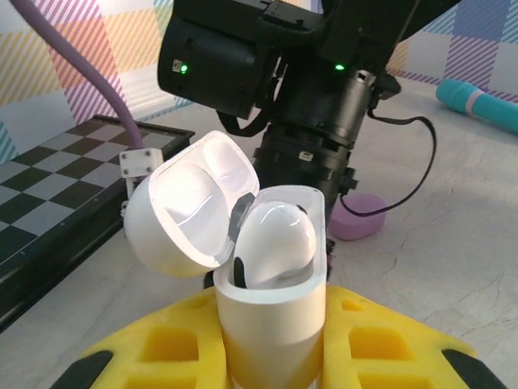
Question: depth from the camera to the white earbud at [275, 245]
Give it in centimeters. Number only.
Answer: 6.7

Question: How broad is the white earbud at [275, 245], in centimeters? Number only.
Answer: 1.5

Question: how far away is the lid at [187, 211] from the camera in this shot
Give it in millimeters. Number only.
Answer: 72

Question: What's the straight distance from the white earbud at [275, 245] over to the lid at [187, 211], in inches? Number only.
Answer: 0.7

